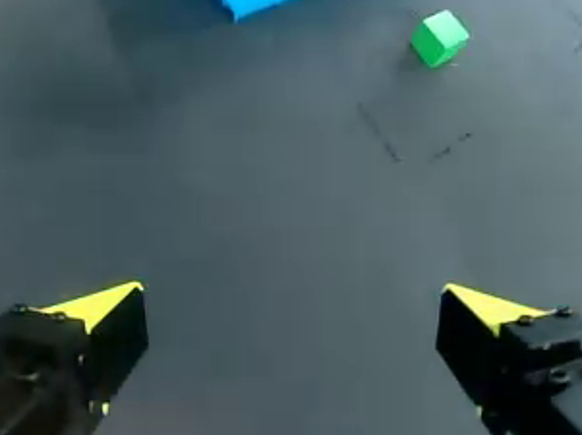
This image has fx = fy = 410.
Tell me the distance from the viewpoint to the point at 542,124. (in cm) About 29.3 cm
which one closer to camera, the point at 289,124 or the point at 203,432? The point at 203,432
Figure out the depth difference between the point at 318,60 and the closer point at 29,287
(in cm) About 5.1 cm
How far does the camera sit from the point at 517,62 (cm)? About 30.3 cm
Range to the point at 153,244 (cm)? About 24.6 cm
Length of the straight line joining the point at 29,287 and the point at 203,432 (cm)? About 14.5 cm
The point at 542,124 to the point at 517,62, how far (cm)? About 6.1 cm
